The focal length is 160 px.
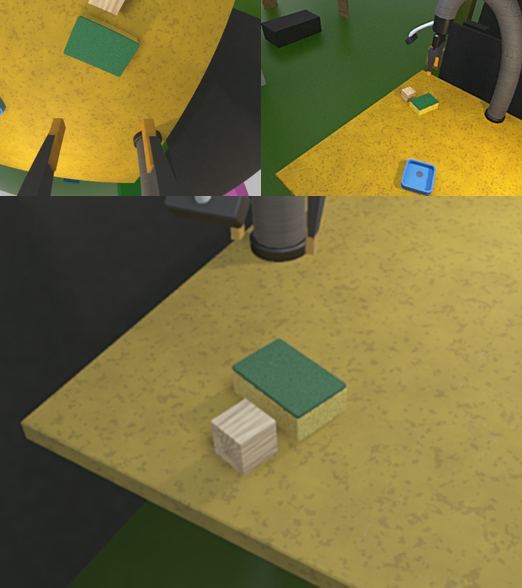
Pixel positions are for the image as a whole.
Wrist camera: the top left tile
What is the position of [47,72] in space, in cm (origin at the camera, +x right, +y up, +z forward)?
(-18.2, 5.6, 32.5)

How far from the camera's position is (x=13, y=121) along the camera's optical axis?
40.6cm

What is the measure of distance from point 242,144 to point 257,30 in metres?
0.405

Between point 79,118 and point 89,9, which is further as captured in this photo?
point 79,118

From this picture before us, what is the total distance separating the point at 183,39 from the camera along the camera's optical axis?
0.312 metres

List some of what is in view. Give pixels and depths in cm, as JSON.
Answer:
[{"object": "sponge", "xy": [101, 44], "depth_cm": 26.2}]

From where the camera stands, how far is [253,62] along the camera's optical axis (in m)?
0.455

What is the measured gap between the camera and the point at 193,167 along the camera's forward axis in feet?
2.336

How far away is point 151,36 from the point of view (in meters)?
0.303

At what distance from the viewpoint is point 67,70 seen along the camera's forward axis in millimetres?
329

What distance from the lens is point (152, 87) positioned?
382 millimetres

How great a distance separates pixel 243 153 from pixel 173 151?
0.514m

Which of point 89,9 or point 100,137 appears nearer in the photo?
point 89,9

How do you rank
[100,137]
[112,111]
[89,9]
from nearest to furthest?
[89,9]
[112,111]
[100,137]

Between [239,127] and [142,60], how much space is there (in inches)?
17.55

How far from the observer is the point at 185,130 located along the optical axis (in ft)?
2.776

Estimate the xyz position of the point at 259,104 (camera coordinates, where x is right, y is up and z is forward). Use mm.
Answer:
(427, -22, 422)

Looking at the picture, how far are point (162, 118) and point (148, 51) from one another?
0.206 meters
